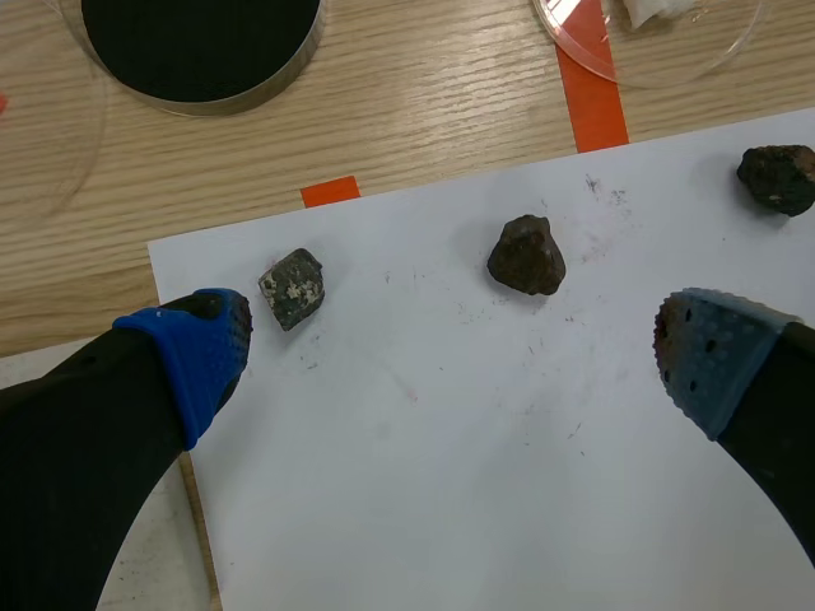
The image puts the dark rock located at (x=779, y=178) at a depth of seventeen centimetres.
